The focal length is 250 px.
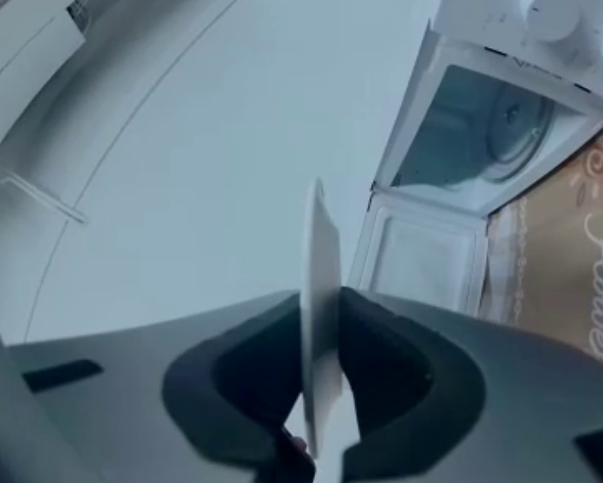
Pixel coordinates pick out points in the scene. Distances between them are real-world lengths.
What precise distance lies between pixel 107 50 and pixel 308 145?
5.485 feet

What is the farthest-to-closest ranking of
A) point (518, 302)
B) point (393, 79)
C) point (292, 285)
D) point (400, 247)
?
point (393, 79), point (292, 285), point (400, 247), point (518, 302)

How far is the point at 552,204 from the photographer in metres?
0.26

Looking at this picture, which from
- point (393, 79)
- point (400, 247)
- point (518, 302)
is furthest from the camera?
point (393, 79)

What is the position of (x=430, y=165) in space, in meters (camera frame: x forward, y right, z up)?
(0.439, 0.255, 0.140)

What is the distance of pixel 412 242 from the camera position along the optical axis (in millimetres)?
434

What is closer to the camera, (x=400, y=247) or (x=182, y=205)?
(x=400, y=247)

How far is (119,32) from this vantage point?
3.998 feet

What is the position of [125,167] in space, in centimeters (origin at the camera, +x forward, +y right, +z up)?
(92.5, -74.5, 26.6)

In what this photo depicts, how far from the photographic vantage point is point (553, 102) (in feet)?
0.64

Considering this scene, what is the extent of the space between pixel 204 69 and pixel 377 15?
1.03 metres

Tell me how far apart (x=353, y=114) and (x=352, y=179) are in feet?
0.95

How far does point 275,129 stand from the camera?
2.926 ft

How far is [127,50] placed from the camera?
1.14 meters

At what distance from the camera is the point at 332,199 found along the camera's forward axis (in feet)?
2.67

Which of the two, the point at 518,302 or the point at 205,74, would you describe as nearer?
the point at 518,302

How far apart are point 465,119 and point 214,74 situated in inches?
43.57

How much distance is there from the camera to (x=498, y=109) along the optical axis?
33.7 centimetres

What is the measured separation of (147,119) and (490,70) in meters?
1.27

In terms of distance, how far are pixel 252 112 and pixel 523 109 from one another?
0.92 m

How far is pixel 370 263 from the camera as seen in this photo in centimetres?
43.4

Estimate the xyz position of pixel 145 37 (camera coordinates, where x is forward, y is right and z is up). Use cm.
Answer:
(115.1, -107.3, 122.8)
